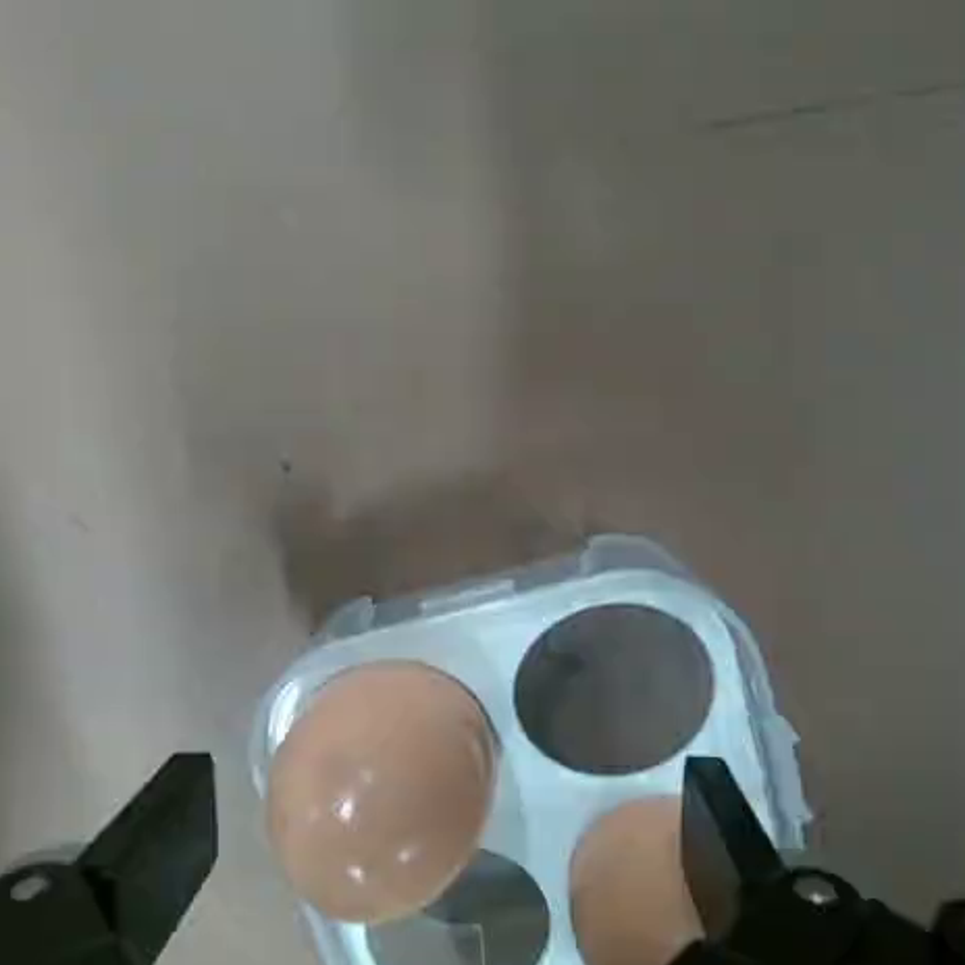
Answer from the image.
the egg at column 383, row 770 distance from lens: 141 mm
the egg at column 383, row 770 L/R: left
